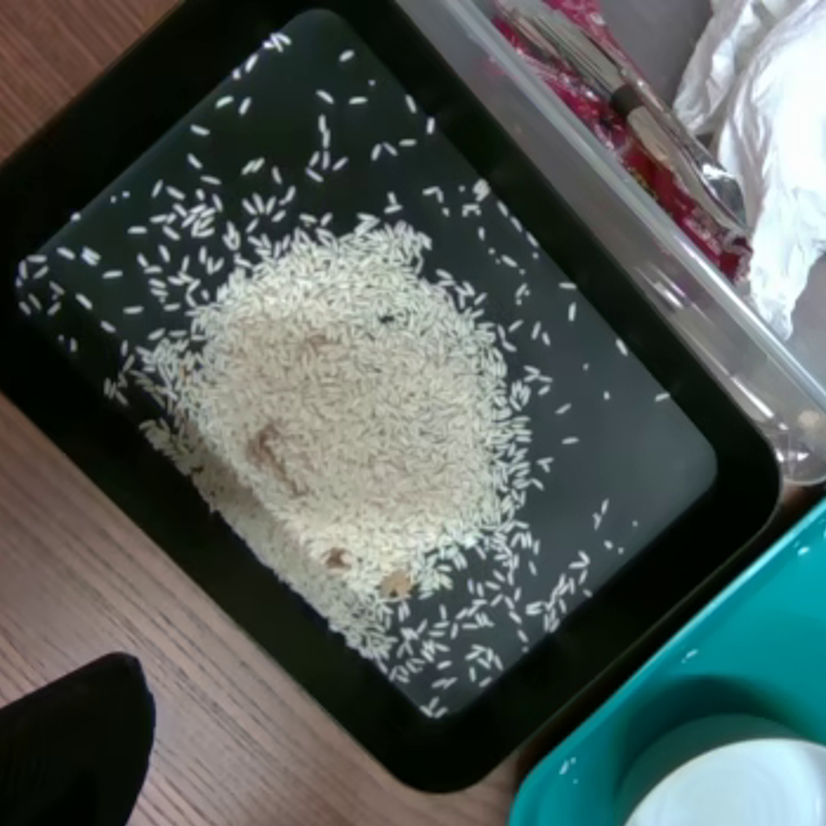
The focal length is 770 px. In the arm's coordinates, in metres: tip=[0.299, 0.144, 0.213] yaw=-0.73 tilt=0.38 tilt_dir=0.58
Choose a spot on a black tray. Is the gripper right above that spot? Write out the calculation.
Black tray: at (60, 175)
Where the gripper would land: (466, 463)
Gap right in the picture ≈ -0.148 m
Gap up in the picture ≈ 0.108 m
Picture right, in the arm's axes = (cos(yaw), sin(yaw)) = (cos(-0.73), sin(-0.73)) = (0.745, -0.667)
Picture up, in the arm's axes = (-sin(yaw), cos(yaw)) = (0.667, 0.745)
Move = gap right · picture right + gap up · picture up = -0.148 · (0.745, -0.667) + 0.108 · (0.667, 0.745) = (-0.038, 0.179) m
Target = tip + move = (0.299, 0.144) + (-0.038, 0.179) = (0.261, 0.323) m
Length of the move = √((-0.038)² + 0.179²) = 0.183 m
Lined up (within 0.02 m)? 0.183 ≥ 0.02, so no
